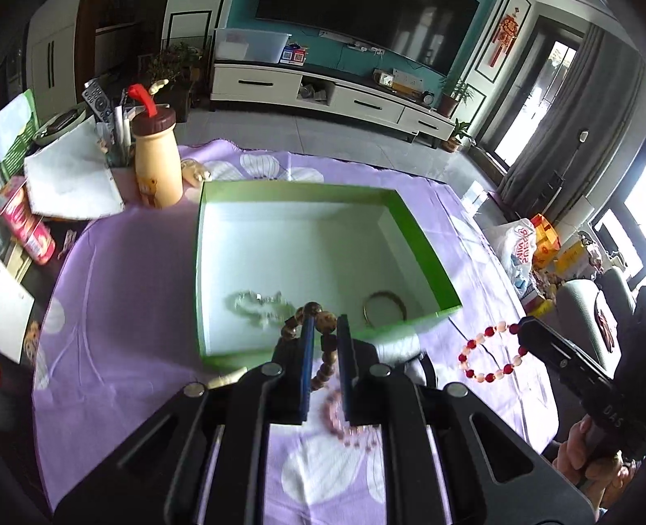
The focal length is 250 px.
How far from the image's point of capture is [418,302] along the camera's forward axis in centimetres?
32.7

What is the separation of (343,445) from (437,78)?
255.2 cm

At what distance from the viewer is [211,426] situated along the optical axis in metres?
0.06

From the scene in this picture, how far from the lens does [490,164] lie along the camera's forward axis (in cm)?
215.7

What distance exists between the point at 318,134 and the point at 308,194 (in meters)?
1.45

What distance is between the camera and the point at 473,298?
0.38 meters

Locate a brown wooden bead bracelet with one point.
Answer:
(325, 321)

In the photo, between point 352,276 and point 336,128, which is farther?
point 336,128

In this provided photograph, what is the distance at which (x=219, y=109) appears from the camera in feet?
4.74

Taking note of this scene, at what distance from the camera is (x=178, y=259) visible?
0.28 m

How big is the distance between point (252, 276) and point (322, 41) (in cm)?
198.0

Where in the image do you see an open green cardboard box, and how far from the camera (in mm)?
[421, 251], 319 mm

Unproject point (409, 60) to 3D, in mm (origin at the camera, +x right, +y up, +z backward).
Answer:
(732, 1702, -1516)

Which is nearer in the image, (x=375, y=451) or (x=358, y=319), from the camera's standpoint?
(x=375, y=451)

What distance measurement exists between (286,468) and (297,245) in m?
0.27

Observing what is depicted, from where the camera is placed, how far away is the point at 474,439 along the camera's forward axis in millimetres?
43

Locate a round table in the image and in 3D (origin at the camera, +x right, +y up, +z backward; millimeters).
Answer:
(119,325), at (-223, -71, -202)

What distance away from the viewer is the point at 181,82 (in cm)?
118.0

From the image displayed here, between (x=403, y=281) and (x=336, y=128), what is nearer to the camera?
(x=403, y=281)

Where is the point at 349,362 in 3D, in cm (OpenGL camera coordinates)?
(0.9, -3.6, -8.5)
